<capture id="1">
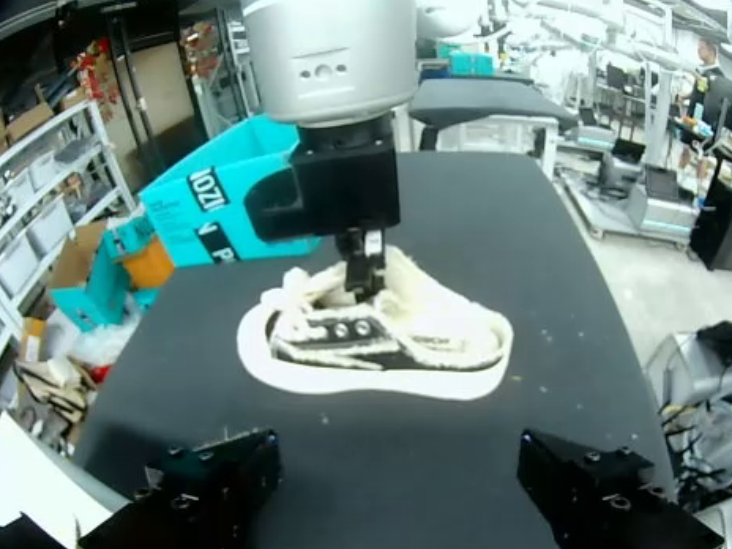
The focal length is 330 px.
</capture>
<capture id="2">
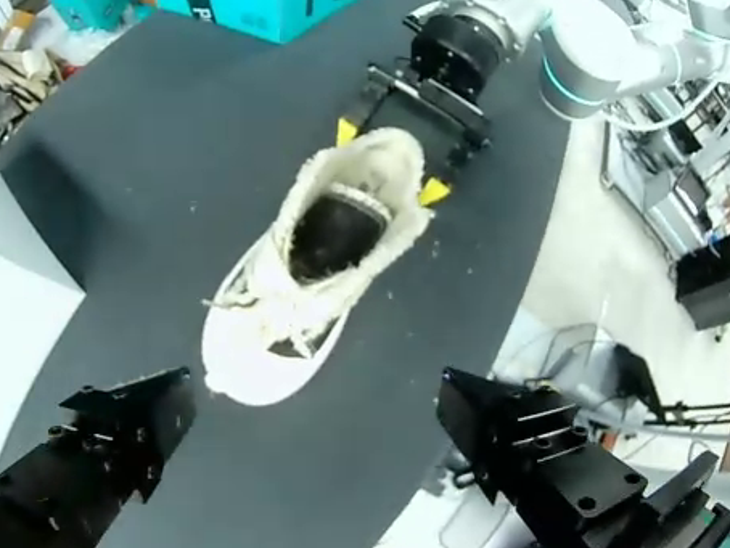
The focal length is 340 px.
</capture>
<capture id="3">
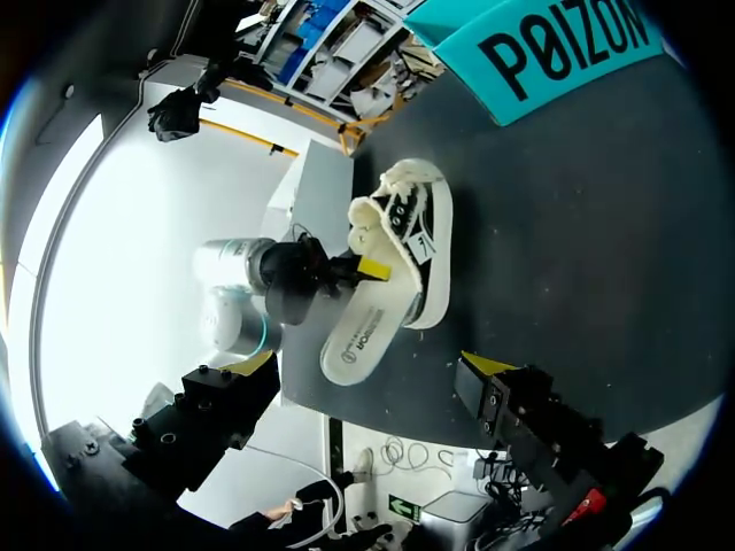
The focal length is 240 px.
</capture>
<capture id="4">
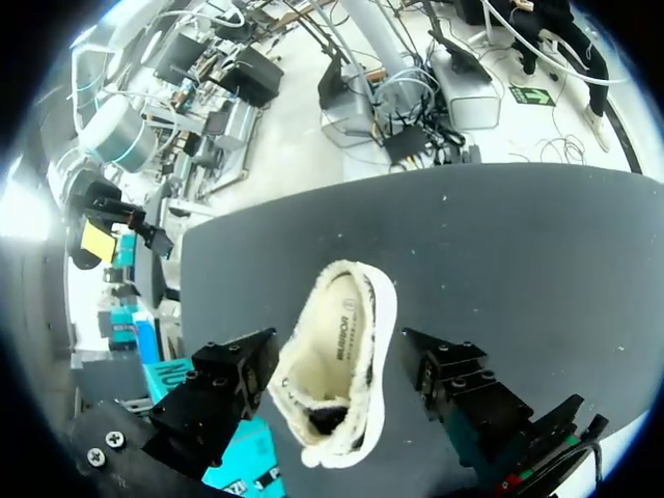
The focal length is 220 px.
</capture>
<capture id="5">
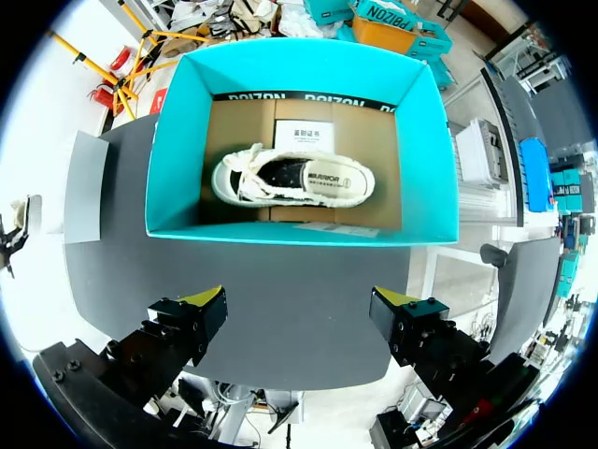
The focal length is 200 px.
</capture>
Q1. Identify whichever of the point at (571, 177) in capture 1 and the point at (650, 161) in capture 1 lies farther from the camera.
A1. point at (571, 177) in capture 1

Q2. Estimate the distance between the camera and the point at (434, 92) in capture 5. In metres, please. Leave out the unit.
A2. 0.200

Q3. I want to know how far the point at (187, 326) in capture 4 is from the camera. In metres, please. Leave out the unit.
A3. 0.488

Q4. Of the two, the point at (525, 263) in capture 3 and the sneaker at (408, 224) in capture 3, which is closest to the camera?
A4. point at (525, 263) in capture 3

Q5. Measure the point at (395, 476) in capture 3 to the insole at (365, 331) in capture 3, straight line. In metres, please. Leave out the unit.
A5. 1.409

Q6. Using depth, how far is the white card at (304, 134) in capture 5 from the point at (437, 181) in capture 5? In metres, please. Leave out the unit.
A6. 0.247

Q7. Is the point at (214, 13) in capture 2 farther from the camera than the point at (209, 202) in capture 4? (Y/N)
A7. N

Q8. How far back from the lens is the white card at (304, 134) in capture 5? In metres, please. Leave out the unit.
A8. 0.345

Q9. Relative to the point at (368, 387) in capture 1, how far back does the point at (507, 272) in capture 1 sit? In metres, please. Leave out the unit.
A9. 0.108

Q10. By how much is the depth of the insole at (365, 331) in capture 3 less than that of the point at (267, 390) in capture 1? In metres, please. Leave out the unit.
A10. 0.050

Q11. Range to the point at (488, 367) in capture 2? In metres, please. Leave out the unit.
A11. 0.298

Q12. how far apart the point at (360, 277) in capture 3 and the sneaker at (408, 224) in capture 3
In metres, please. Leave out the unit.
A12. 0.089

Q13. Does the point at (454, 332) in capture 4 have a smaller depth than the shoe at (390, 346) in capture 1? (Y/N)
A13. Y

